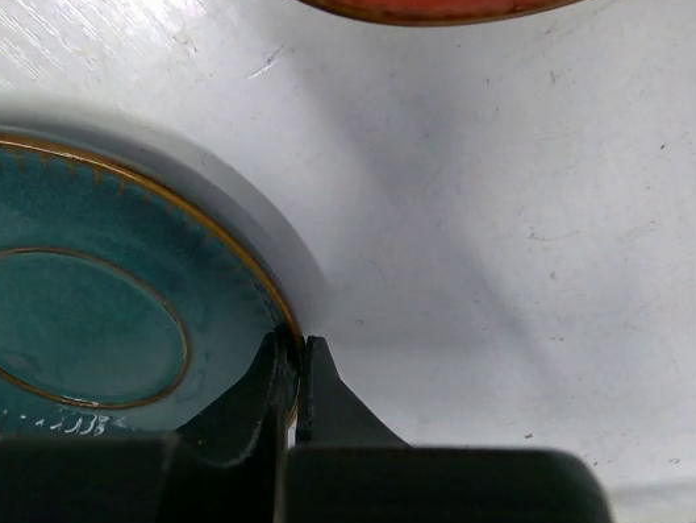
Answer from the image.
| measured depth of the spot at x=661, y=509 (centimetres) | 22.7 |
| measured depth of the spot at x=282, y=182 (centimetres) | 12.4 |
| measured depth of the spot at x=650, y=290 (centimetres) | 14.8 |
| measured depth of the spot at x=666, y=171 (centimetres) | 12.5 |
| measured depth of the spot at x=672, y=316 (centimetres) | 15.5 |
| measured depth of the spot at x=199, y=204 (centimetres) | 12.7 |
